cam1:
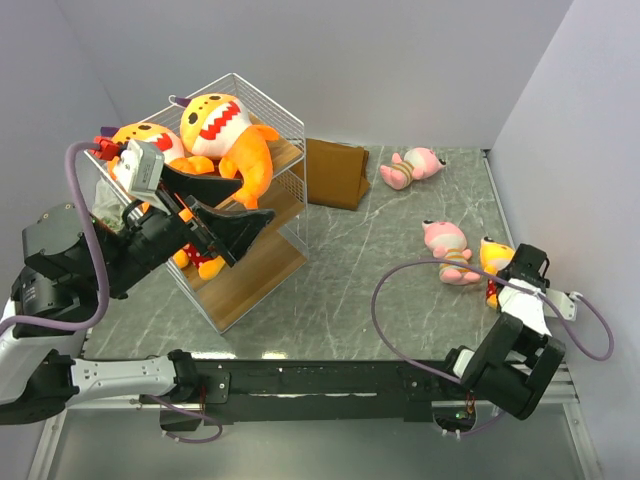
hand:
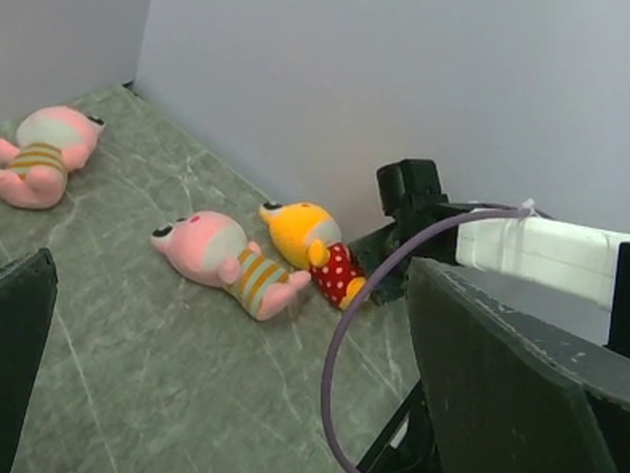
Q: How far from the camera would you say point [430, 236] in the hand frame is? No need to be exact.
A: Estimated at 641 millimetres.
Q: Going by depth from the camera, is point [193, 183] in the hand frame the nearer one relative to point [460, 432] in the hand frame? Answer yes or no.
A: No
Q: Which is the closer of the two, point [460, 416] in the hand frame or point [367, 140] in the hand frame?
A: The nearer one is point [460, 416] in the hand frame.
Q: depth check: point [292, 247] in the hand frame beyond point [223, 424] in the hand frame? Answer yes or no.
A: Yes
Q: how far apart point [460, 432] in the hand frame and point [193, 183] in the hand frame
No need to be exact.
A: About 890 millimetres, straight-line.
